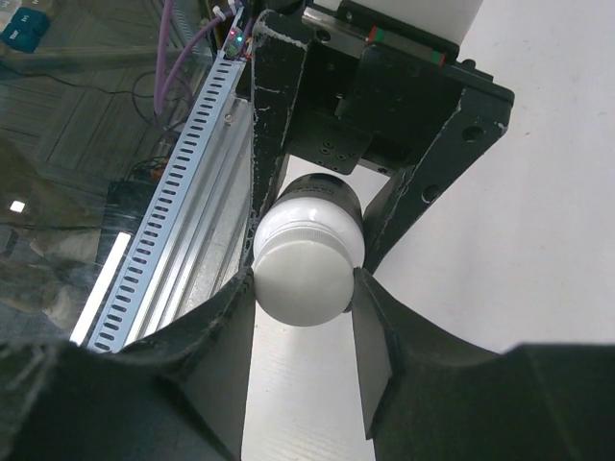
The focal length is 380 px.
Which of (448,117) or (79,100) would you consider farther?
(79,100)

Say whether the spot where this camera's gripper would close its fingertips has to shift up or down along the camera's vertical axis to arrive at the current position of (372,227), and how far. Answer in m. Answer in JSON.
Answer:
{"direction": "up", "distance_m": 0.021}

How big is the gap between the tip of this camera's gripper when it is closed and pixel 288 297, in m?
0.01

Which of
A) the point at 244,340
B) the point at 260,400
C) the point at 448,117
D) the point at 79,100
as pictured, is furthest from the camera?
the point at 79,100

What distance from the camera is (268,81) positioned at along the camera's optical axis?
14.7cm

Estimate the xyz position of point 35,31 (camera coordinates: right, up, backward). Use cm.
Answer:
(-38.1, 28.1, -51.6)

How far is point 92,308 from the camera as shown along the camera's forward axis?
1.334 feet

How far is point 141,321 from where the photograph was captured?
0.40 m

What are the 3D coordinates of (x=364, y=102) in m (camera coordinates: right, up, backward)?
(0.024, 0.057, -0.162)

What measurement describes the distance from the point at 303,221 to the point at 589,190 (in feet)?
1.32

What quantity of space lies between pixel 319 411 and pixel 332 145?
0.27 metres

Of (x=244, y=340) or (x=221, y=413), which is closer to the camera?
(x=221, y=413)

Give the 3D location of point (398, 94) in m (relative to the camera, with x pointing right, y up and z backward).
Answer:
(0.037, 0.057, -0.153)

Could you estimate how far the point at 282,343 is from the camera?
0.38m

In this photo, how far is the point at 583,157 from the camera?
0.41m

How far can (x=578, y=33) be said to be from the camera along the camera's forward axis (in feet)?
1.52

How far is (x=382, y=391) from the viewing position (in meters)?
0.09

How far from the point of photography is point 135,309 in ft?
1.32

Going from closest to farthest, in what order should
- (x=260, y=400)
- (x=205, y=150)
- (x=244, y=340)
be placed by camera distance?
(x=244, y=340) < (x=260, y=400) < (x=205, y=150)

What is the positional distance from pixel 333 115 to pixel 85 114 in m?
0.45

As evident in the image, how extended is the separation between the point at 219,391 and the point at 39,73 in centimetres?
61.5

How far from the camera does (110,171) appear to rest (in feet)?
1.50

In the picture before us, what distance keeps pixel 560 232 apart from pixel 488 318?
0.405ft

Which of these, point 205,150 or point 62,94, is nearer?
point 205,150

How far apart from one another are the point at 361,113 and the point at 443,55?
0.04m

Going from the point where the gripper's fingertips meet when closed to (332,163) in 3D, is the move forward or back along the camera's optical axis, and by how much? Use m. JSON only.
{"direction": "forward", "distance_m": 0.069}

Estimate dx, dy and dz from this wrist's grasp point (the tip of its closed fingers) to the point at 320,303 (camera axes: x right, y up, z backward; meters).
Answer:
(0.006, -0.009, 0.007)
